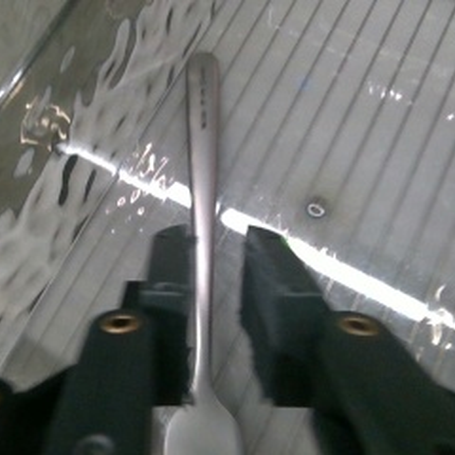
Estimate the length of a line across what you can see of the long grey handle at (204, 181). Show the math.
True size ≈ 13.0 cm
Opposite edges: (202, 53), (208, 385)
Apparent size = sqrt((208 - 202)^2 + (385 - 53)^2) = 332 px
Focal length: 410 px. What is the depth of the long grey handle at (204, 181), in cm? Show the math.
Distance from the camera = focal length * true size / apparent size = 410 * 13.0 / 332 = 16.1 cm
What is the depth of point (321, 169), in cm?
15.7
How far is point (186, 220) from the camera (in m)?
0.16
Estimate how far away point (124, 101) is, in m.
0.14
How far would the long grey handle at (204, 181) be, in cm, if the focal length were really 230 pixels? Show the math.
Distance from the camera = focal length * true size / apparent size = 230 * 13.0 / 332 = 9.0 cm
